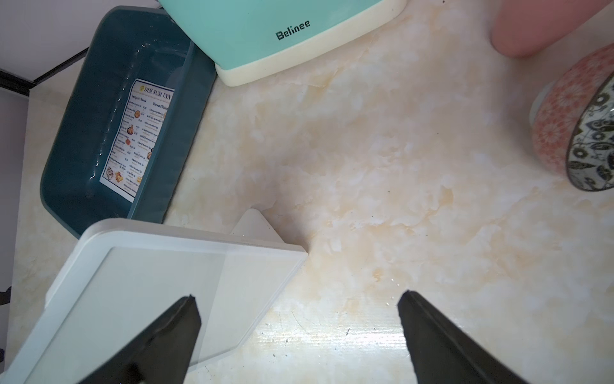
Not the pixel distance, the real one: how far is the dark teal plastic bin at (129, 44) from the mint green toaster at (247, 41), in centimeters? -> 31.3 centimetres
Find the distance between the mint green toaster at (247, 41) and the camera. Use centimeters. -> 27.6 centimetres
